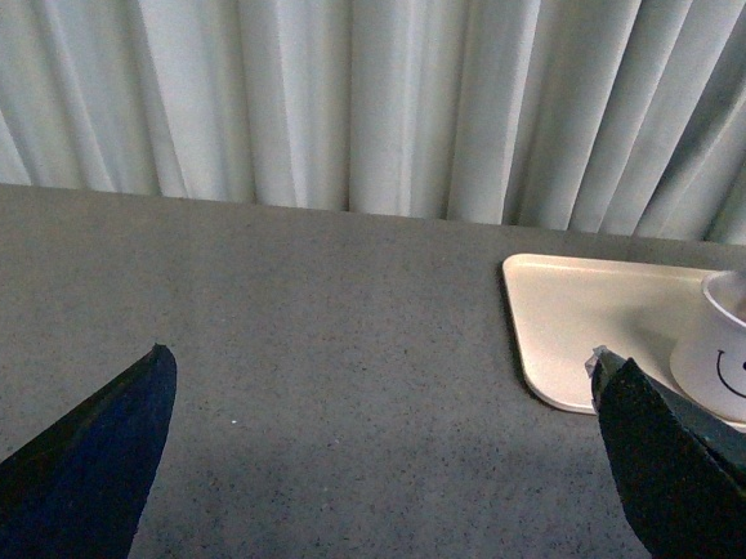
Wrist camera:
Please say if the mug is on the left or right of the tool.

From the hand's current position, the mug is to the right.

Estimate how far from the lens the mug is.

The distance from the camera to the mug comes out to 39.9 centimeters.

